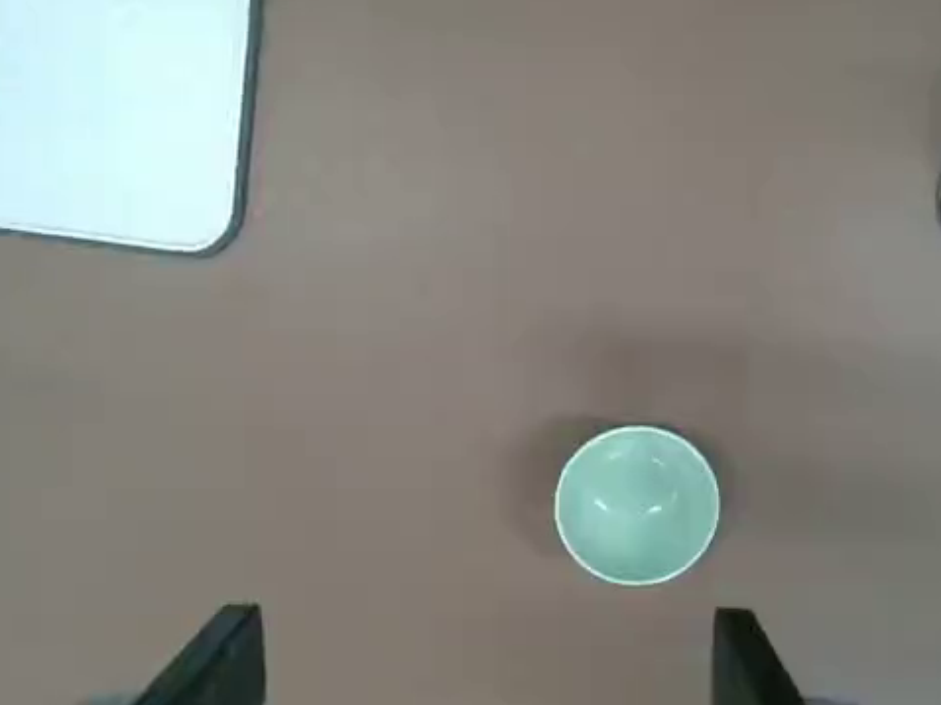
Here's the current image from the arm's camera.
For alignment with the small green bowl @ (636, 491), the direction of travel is right.
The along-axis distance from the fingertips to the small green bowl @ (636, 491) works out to four hundred thirty-one millimetres.
